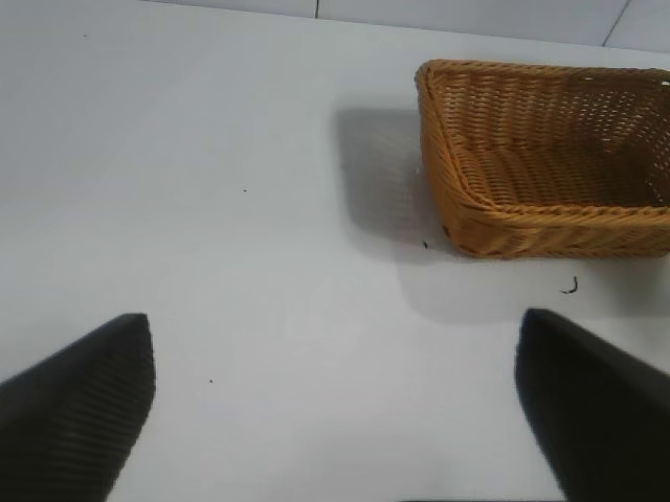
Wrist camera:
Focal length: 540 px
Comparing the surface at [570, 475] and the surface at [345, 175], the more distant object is the surface at [345, 175].
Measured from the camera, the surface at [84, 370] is 9.4 cm away.
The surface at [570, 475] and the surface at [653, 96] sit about 53.3 cm from each other.
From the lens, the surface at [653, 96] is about 53.1 cm away.
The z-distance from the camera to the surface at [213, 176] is 48.9 cm.
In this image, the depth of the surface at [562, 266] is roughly 47.3 cm.
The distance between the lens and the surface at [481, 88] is 50.7 cm.
